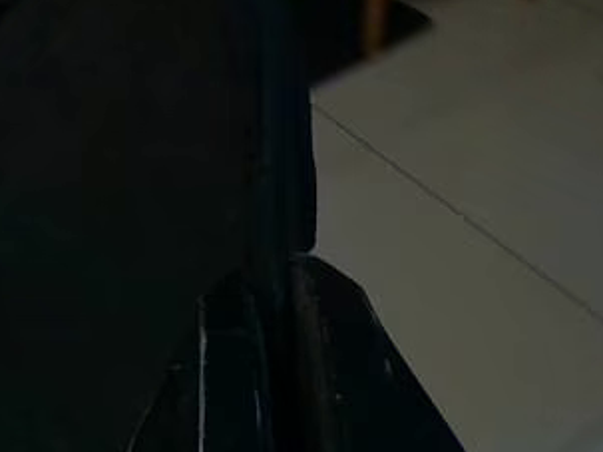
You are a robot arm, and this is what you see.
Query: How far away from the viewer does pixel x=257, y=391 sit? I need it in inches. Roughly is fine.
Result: 3 inches
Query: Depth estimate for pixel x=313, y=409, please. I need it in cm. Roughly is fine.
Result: 8 centimeters
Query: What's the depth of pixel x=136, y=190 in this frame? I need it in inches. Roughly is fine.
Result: 5 inches
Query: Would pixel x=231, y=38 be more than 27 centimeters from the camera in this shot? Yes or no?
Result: no
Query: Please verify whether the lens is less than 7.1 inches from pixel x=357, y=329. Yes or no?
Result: yes
